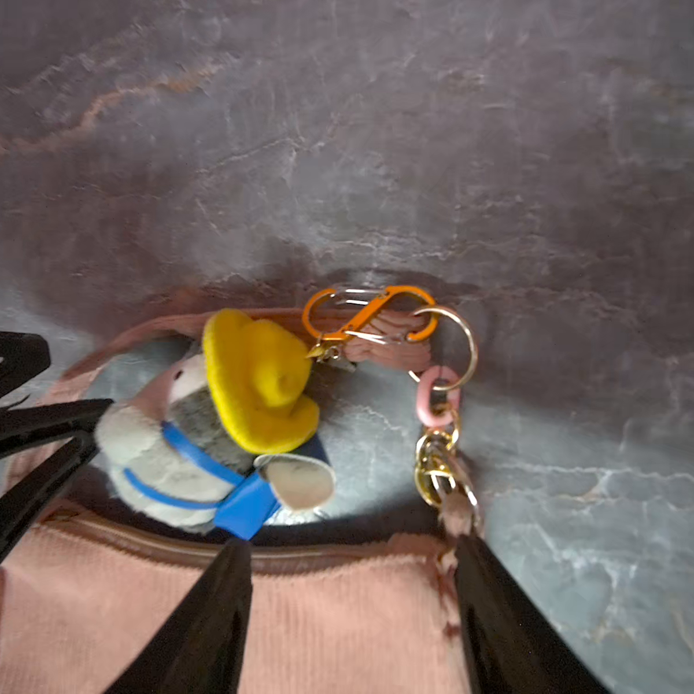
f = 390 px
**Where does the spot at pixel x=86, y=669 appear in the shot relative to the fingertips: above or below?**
Below.

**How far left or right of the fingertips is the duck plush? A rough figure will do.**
Left: 5 cm.

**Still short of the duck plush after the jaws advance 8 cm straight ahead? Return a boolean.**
False

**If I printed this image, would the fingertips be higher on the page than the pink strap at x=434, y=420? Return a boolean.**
False.

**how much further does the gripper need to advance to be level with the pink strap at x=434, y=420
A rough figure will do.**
6 cm.

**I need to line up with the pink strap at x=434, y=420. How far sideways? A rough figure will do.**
Right: 3 cm.

